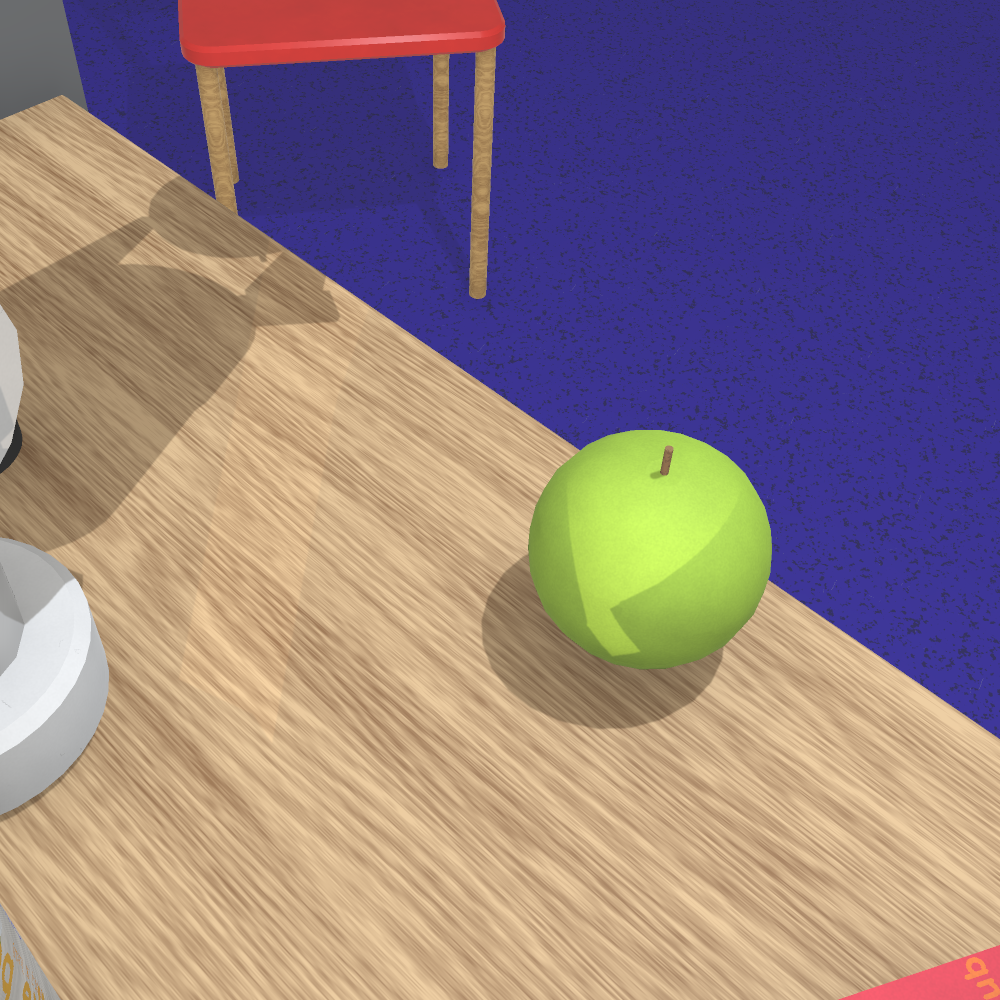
### Tell me how far it is between the spot at x=72, y=602 and the spot at x=538, y=510. (Unit: inches) No need to be exact. Format: JSON
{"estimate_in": 6}

### Depth to the spot at x=591, y=273, please. (Unit: inches) No need to be exact. Format: JSON
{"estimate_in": 81}

### Depth of the spot at x=667, y=613 from the viewer? (Unit: inches) No need to be exact. Format: JSON
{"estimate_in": 14}

### the depth at the spot at x=72, y=602? (Unit: inches) No need to be exact. Format: JSON
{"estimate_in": 14}

